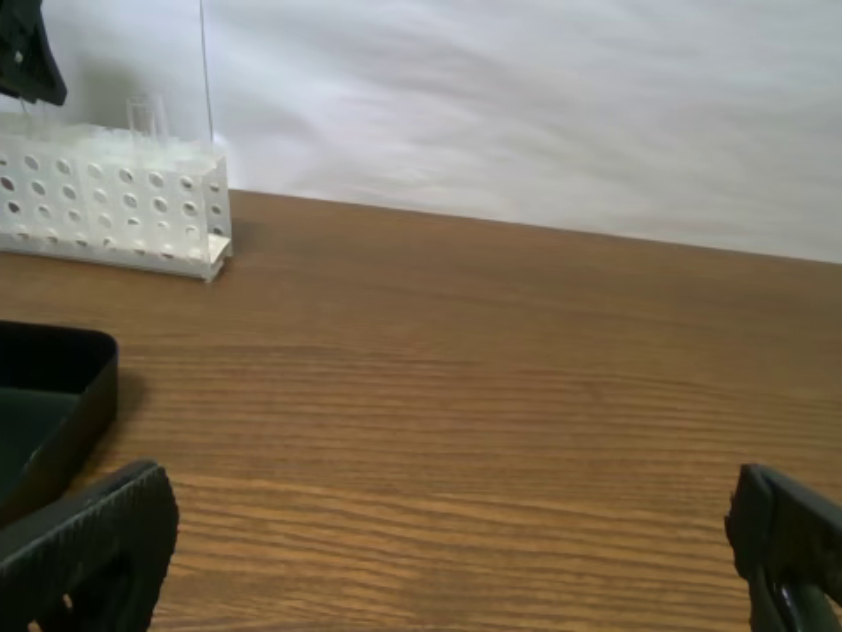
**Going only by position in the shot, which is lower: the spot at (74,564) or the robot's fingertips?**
The spot at (74,564)

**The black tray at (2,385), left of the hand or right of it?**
Left

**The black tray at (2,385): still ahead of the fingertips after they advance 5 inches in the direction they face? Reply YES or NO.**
YES

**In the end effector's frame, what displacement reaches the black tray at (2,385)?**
10.3 inches to the left, 4.5 inches down, 7.6 inches forward

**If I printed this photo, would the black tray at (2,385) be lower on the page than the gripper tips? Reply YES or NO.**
NO

